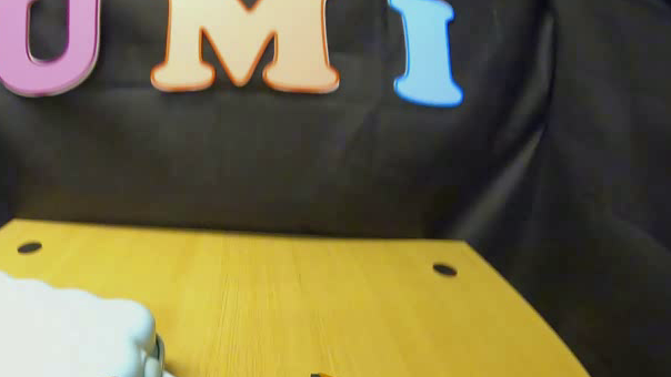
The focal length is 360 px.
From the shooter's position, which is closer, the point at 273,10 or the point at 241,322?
the point at 241,322

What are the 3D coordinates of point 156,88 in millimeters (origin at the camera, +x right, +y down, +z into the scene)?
(-314, -225, 577)

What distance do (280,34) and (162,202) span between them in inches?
17.80

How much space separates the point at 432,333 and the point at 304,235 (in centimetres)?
38.1

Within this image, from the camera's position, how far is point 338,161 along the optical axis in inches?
28.42

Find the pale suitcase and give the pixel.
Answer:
(10, 363)

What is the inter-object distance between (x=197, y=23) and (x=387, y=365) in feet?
2.262

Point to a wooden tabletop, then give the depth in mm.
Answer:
(289, 329), 442 mm

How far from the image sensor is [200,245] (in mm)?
640

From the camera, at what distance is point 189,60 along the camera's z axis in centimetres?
57.8

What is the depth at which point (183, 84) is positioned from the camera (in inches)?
23.33

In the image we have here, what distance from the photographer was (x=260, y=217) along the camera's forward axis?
734mm

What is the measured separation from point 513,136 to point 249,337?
793 millimetres

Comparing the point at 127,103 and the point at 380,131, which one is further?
the point at 380,131

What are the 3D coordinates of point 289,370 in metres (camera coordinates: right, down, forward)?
(-0.041, 0.240, 0.364)

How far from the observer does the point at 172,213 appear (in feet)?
2.240

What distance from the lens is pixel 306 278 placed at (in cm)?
58.6

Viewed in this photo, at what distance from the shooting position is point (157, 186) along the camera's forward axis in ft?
2.135
